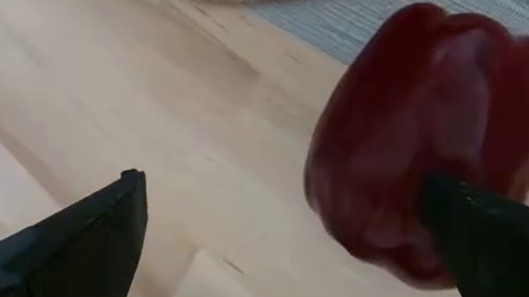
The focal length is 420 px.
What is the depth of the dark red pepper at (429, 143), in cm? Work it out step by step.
Actual size ≈ 7.7 cm
Opposite edges: (370, 262), (491, 20)
Size in the image = √((491 - 370)² + (262 - 20)²) = 271 px
Distance from the camera = focal length · actual size / size in the image = 420 · 7.7 / 271 = 11.9 cm
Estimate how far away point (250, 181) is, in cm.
20.5
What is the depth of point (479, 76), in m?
0.114
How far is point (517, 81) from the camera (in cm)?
11.4
